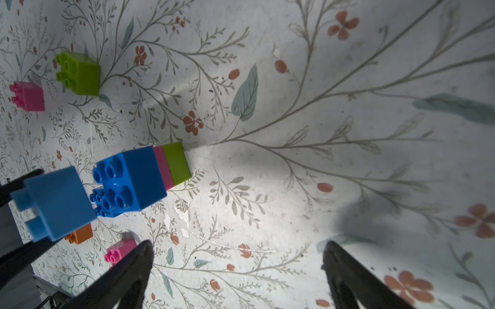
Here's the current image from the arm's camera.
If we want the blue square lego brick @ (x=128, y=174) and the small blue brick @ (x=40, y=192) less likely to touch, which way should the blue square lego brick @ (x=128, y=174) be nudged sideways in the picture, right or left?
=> Right
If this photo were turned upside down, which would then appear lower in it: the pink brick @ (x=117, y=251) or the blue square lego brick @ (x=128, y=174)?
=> The blue square lego brick
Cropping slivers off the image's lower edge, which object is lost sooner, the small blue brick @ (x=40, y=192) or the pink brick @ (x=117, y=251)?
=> The pink brick
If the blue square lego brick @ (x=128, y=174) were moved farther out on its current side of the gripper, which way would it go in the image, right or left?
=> Left
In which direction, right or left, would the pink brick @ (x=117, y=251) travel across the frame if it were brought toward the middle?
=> Right
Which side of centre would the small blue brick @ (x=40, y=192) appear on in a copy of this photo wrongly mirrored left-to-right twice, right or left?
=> Left
